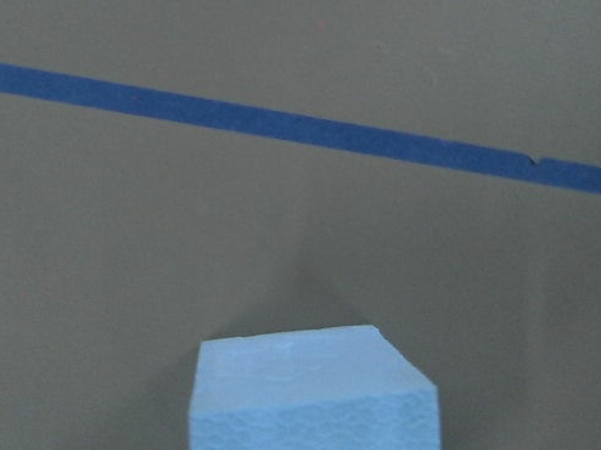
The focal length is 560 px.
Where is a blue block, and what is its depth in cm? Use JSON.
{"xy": [330, 388], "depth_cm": 13.6}
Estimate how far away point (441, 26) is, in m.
0.201
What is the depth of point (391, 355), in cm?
15.9
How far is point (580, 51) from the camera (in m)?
0.203
